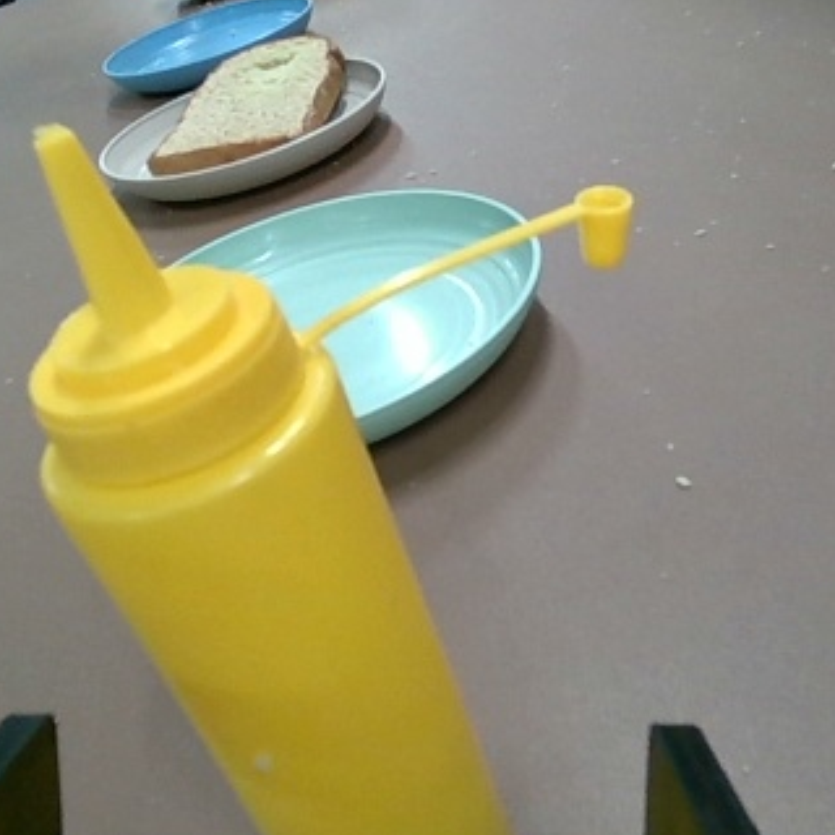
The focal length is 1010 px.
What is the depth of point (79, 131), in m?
0.838
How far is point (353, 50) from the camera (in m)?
0.832
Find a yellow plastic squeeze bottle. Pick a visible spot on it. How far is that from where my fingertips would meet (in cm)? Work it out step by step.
Where the fingertips would meet: pixel (363, 745), depth: about 16.4 cm
Yellow plastic squeeze bottle: pixel (204, 470), depth: about 13.8 cm
Forward = object depth - fingertip depth = 13.8 - 16.4 = -2.6 cm
Right of the fingertips: about -2.0 cm
Down from the fingertips: about -4.7 cm
Total distance = sqrt(forward^2 + right^2 + down^2) = sqrt((-2.6)^2 + (-2.0)^2 + (-4.7)^2) = 5.7 cm
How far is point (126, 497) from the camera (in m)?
0.138
